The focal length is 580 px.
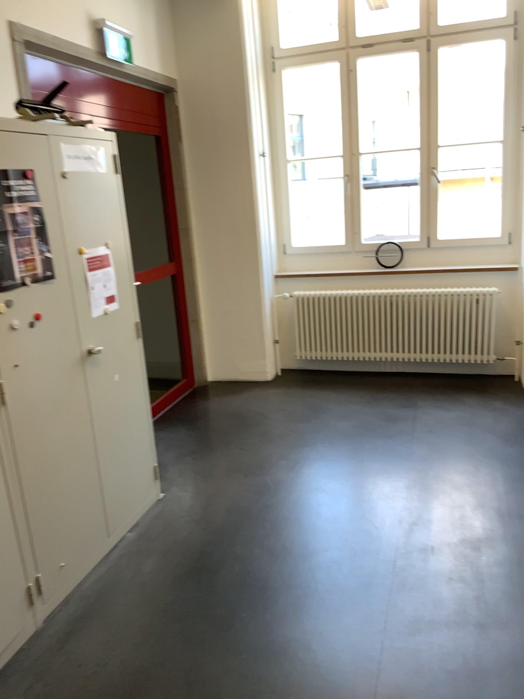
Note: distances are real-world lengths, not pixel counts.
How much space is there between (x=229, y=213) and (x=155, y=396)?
62.4 inches

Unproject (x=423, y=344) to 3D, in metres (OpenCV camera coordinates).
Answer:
(1.33, 0.02, 4.78)

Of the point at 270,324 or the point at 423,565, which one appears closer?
the point at 423,565

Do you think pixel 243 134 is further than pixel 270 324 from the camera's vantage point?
No

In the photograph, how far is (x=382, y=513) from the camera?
113 inches

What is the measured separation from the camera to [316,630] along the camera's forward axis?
213cm

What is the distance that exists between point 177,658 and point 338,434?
6.53ft

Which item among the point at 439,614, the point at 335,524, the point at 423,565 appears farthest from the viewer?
the point at 335,524

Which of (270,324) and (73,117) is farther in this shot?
(270,324)

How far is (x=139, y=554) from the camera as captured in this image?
267 cm

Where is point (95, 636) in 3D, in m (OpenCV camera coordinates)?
(-0.62, 1.10, 2.19)

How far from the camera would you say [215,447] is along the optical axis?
3.72 m

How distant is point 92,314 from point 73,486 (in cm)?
76

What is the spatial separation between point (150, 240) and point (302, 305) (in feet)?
4.65

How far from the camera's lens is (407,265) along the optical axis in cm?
483

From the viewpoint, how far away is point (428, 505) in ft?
9.53

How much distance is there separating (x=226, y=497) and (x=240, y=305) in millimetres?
2104

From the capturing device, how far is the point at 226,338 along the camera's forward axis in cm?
497

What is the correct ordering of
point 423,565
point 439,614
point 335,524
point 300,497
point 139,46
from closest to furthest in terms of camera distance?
point 439,614, point 423,565, point 335,524, point 300,497, point 139,46

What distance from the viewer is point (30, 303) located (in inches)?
88.0

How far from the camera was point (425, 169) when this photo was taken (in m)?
4.77

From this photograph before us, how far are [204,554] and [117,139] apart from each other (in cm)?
317

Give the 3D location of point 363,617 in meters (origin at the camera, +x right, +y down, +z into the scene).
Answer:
(0.38, 1.03, 2.18)
